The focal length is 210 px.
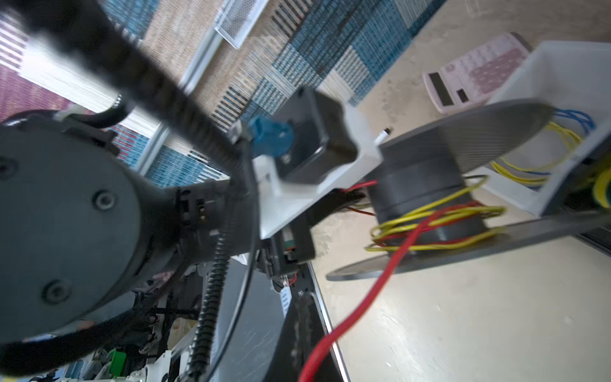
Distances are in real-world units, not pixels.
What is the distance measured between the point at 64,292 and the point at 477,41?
0.653m

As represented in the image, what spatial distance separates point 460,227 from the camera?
150mm

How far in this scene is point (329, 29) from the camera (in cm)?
56.7

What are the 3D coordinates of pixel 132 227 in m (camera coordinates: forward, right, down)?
(0.083, -0.066, 0.014)

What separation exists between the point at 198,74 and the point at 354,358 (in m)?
0.664

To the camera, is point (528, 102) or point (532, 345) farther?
point (532, 345)

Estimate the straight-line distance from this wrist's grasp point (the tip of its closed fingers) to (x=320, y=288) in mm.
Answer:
439

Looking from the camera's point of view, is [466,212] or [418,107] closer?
[466,212]

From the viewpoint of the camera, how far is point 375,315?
0.391m

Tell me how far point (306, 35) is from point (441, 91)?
35.7 centimetres

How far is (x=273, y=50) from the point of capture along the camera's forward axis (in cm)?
56.2

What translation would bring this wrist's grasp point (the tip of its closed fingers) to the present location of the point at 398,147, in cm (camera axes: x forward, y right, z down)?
(3.9, 6.0, -7.4)

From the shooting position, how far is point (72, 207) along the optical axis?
7.7 cm

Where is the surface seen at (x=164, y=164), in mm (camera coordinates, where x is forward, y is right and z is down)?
(662, -426, -70)

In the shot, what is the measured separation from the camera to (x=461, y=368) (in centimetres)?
28.7

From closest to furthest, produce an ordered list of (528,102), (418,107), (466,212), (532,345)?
(528,102)
(466,212)
(532,345)
(418,107)

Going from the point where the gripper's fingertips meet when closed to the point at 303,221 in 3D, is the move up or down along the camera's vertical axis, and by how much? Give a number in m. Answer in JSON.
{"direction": "up", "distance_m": 0.028}

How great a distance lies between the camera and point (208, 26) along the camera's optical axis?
49.5 centimetres

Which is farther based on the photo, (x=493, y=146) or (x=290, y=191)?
(x=493, y=146)

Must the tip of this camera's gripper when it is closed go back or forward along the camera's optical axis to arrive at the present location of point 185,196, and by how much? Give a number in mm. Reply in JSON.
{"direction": "forward", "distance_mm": 59}

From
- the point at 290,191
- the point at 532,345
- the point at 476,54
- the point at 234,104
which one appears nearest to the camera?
the point at 290,191

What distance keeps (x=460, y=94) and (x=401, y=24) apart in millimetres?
344

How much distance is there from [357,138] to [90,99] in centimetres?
70.1

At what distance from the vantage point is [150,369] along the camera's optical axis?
0.829m

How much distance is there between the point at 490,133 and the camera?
0.145 m

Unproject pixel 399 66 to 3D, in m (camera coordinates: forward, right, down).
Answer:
(0.573, 0.259, -0.304)

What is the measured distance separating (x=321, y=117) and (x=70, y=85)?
70.1 cm
